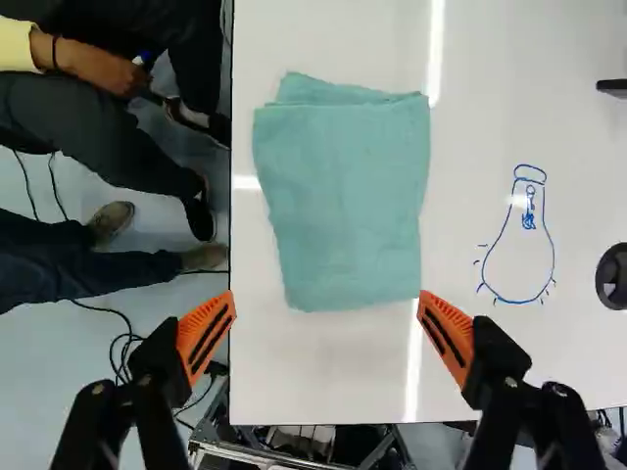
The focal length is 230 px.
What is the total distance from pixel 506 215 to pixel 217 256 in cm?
98.2

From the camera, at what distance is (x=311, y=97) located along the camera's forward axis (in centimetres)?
24.4

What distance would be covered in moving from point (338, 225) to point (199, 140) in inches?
39.01

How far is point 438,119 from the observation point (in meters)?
0.269

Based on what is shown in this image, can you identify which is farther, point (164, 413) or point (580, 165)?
point (580, 165)

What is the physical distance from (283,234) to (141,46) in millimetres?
587

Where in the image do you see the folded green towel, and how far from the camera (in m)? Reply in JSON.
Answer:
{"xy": [343, 201], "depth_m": 0.251}

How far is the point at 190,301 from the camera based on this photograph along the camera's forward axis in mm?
1026

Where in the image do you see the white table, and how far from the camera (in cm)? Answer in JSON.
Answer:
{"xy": [451, 392], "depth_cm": 27.6}

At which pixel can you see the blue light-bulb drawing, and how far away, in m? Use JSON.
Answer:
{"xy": [519, 245], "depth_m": 0.282}

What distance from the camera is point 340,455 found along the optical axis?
60.3 centimetres

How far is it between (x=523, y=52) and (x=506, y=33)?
0.031 meters

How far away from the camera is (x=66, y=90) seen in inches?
16.23

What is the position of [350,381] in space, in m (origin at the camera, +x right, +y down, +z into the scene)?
(0.031, 0.159, 0.270)

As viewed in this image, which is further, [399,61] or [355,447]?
[355,447]

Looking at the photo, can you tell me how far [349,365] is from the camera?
270mm

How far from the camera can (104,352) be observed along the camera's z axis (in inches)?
40.46

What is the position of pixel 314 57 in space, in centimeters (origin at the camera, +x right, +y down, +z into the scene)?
(-0.9, -20.6, 25.7)

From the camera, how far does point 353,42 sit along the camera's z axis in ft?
0.845

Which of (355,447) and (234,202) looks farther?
(355,447)
